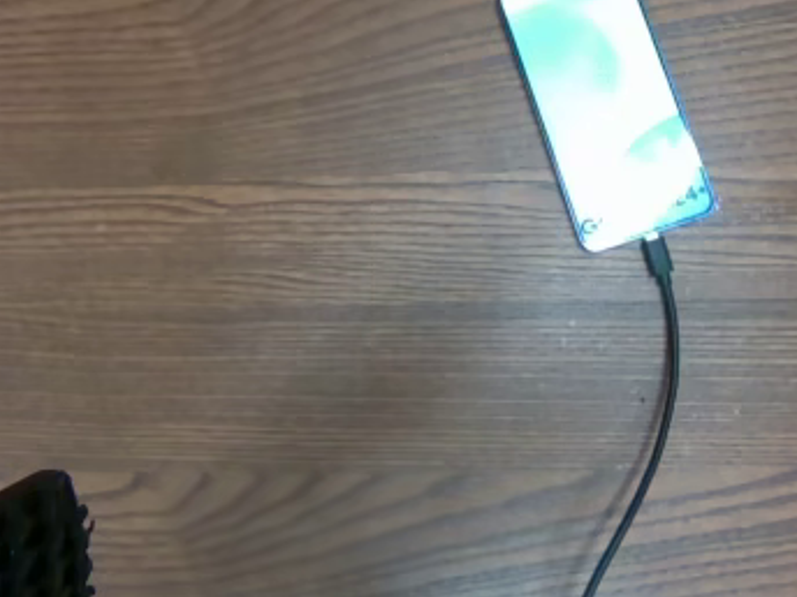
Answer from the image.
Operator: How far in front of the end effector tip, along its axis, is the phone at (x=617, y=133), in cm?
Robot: 32.5 centimetres
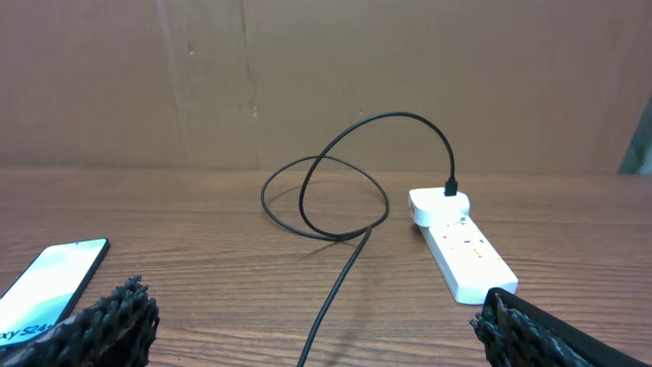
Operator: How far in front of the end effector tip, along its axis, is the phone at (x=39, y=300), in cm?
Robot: 18.1 centimetres
